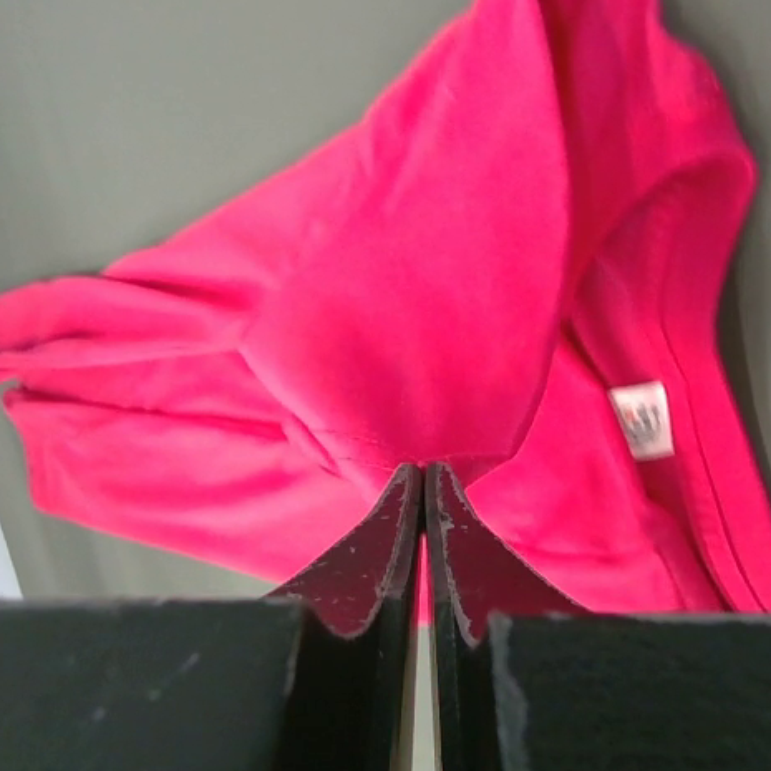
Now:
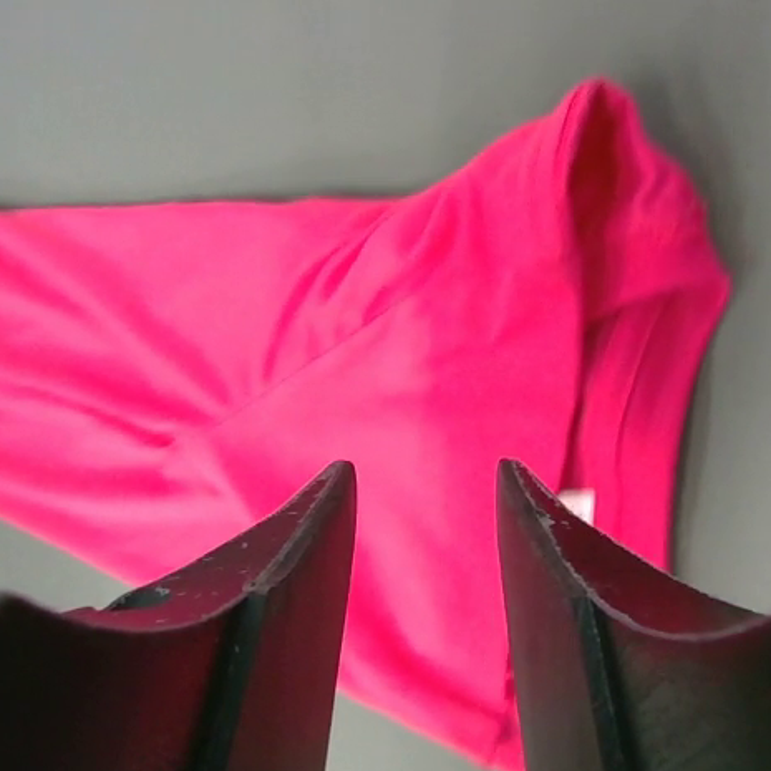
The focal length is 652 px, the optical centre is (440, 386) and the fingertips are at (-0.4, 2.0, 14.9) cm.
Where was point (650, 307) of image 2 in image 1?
[678, 189]
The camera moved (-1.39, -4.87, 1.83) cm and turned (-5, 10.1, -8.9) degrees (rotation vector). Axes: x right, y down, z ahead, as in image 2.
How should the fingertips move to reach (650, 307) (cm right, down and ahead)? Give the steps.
Same point in image 1: (678, 189)
Lens distortion: small
Without the rotation = (678, 189) rotated by (5, -10.1, 8.9) degrees = (590, 167)
Parallax in y = 167 - 307 = -140 px
Pixels from centre = 167 - 386 = -219 px
Depth = (focal length * move down - pixels from centre * move ahead) / parallax = (652 * (-4.87) - (-219) * 1.83) / (-140) = (-3175.24 - (-400.77)) / (-140) = -2774.47 / (-140) = 19.8 cm
Right of the camera = (x - centre x) * depth / focal length = (650 - 440) * 19.8 / 652 = 6.4 cm
Down from the camera = (y - centre y) * depth / focal length = (307 - 386) * 19.8 / 652 = -2.4 cm
Offset = (right, down, depth) - fingertips = (6.4, -2.4, 19.8) - (-0.4, 2.0, 14.9) = (6.8, -4.4, 4.9) cm
Between the fingers? no
